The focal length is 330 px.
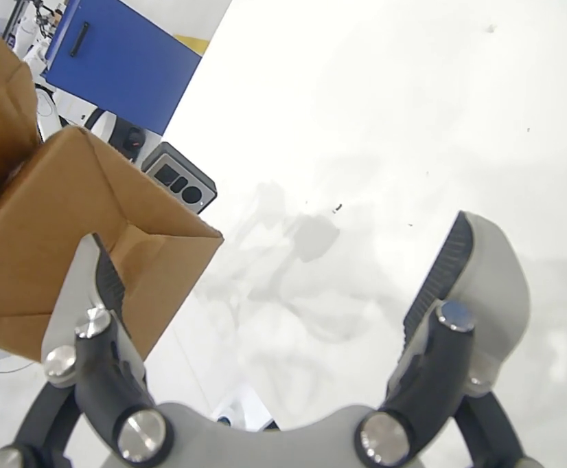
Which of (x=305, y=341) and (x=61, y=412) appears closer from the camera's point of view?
(x=61, y=412)

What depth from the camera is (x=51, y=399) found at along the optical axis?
7.6cm

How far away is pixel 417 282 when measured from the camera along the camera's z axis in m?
0.279

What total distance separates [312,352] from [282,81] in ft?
1.160

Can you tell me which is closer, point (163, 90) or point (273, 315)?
point (273, 315)

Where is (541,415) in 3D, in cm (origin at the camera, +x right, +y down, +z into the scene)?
(16.1, 11.2, 21.2)

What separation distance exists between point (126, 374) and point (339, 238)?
0.278m

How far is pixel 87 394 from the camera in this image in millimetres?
68

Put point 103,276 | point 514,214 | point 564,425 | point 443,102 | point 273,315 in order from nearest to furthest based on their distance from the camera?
point 103,276, point 564,425, point 514,214, point 443,102, point 273,315

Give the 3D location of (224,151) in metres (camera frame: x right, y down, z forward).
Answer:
(-0.083, -0.126, 0.499)

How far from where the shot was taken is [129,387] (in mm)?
70

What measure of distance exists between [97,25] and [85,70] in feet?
0.563

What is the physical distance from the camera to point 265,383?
0.349m

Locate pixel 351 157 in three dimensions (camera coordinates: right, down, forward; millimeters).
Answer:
(75, -81, 350)

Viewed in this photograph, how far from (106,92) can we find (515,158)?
56.41 inches

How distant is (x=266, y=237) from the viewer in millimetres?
398

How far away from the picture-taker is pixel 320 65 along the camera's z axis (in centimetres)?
41.2

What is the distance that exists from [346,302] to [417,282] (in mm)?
65

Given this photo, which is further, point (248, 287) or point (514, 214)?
point (248, 287)

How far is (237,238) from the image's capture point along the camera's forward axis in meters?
0.431

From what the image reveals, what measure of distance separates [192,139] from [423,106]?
0.395 meters

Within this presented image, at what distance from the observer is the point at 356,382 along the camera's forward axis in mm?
290

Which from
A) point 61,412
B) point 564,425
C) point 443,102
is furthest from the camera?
point 443,102
